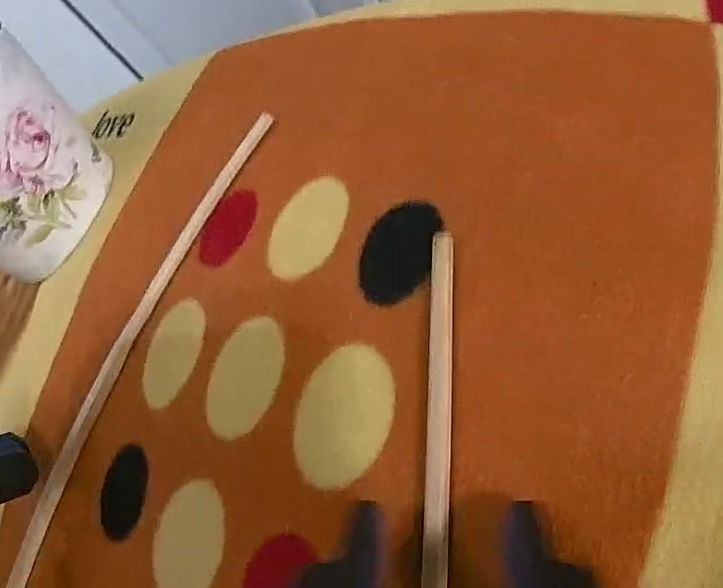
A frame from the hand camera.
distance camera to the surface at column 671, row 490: 107 millimeters
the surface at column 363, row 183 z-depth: 197 millimeters
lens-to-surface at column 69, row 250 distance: 285 millimeters
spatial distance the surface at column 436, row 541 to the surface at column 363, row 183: 122 millimeters
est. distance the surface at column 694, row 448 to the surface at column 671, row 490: 11 millimeters
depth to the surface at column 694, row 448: 109 millimeters
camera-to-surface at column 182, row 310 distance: 212 millimeters
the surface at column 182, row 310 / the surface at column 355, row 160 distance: 85 millimeters
